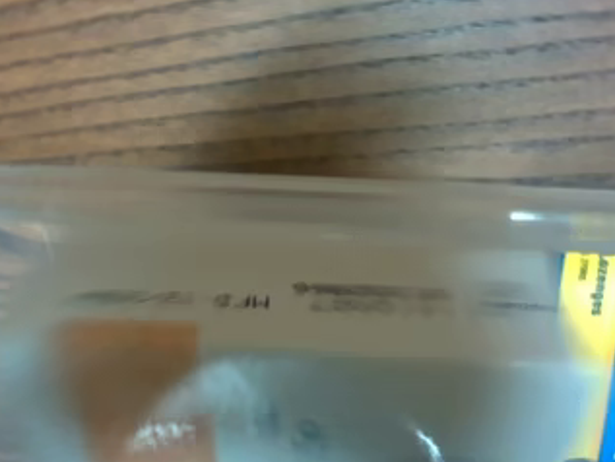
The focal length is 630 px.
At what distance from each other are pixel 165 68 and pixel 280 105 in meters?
0.03

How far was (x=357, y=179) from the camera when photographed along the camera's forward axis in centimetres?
17.0

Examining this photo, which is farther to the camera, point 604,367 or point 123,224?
point 123,224

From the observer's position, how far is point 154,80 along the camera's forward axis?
0.17m

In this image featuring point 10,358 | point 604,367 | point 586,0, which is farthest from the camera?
point 10,358

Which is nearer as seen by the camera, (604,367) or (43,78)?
(604,367)

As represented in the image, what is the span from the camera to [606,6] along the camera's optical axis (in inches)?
6.25

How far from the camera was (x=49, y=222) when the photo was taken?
18.0cm

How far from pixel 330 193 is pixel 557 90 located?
6.1cm

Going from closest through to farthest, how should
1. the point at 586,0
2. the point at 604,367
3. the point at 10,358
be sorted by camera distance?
1. the point at 604,367
2. the point at 586,0
3. the point at 10,358

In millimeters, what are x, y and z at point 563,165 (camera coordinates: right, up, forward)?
(64, 16, 166)

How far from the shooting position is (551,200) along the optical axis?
0.17 meters

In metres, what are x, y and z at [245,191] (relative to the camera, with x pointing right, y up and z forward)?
(-0.017, 0.011, 0.173)

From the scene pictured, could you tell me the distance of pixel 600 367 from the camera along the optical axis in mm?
127

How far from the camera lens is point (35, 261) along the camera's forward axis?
0.598 feet

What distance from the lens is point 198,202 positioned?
173 mm

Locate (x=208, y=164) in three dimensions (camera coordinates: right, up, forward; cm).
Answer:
(-2.8, 1.8, 17.3)

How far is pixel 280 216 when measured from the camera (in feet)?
0.56

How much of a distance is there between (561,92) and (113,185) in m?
0.12

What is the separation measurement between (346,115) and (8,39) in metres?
0.10

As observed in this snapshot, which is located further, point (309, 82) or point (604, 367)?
point (309, 82)

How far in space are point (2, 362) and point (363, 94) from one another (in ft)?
0.45

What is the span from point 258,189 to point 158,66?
43 mm
